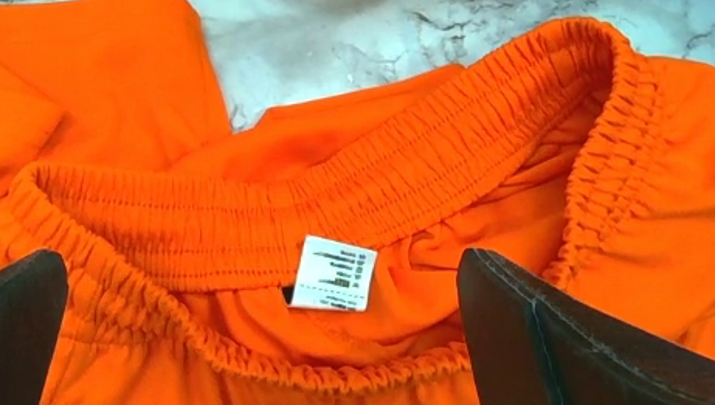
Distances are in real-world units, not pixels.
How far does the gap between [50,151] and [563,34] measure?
0.739 feet

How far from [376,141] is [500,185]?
5.7 centimetres

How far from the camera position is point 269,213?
0.29m

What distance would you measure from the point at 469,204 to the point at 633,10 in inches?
6.88

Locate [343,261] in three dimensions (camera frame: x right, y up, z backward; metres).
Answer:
(-0.007, -0.024, -0.279)

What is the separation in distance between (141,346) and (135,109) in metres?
0.11

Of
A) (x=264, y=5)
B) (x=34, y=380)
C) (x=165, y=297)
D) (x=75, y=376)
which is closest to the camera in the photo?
(x=34, y=380)

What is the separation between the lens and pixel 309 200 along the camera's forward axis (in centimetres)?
29.2

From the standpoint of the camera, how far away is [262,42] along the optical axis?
32.8 centimetres

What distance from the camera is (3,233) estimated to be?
227 millimetres

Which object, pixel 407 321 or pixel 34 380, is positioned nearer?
pixel 34 380

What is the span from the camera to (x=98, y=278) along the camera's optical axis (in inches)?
9.06

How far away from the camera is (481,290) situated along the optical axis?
137 mm

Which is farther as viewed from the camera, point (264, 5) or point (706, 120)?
point (264, 5)

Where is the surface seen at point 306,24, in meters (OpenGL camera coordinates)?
(-0.026, 0.090, -0.335)

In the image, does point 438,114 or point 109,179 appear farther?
point 438,114

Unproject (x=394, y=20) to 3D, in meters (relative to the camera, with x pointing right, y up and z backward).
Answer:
(0.018, 0.094, -0.348)

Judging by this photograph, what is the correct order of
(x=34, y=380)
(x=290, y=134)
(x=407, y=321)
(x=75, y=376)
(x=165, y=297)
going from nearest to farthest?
(x=34, y=380)
(x=165, y=297)
(x=75, y=376)
(x=407, y=321)
(x=290, y=134)

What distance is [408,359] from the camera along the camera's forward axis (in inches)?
10.26

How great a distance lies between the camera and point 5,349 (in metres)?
0.11

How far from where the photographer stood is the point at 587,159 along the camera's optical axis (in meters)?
0.26

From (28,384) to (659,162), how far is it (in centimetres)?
25.8

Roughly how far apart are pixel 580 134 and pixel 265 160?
0.14 m
